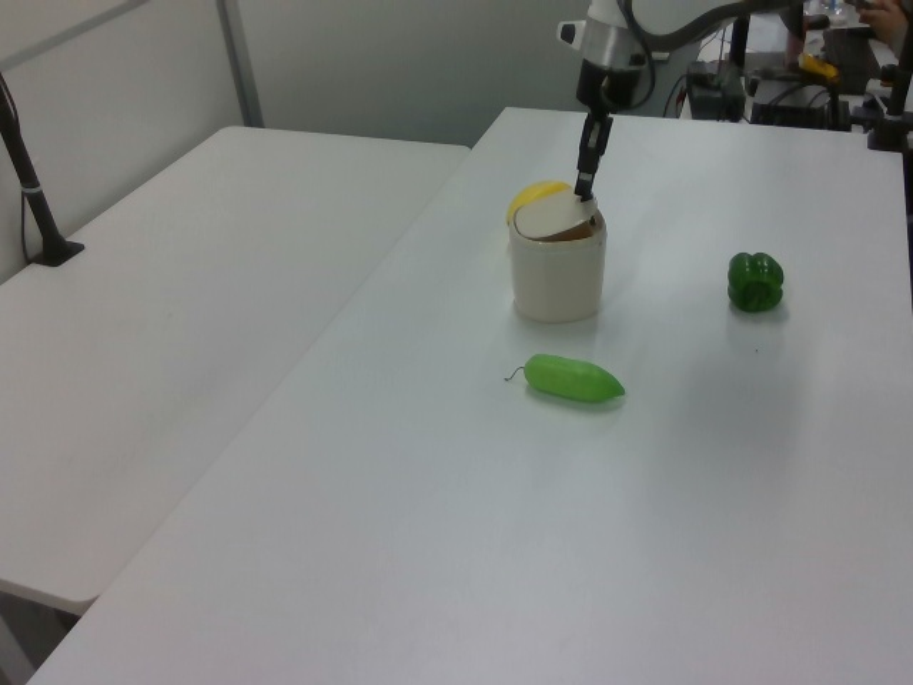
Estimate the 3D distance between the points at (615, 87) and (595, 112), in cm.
3.9
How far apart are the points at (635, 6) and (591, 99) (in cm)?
17.7
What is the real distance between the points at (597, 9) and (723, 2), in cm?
19.6
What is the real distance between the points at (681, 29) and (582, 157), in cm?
23.8
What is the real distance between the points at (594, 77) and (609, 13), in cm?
7.9
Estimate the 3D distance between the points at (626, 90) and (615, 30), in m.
0.079
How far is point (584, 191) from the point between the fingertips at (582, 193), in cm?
1.5
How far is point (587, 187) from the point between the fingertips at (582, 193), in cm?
2.1
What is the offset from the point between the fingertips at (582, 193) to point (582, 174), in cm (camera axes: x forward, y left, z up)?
-2.8, 0.4, 2.0
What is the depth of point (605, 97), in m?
1.090
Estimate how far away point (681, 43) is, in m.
0.934
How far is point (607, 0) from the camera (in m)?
1.034
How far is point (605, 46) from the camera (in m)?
1.054
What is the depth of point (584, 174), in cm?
117.2
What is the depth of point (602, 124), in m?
1.106
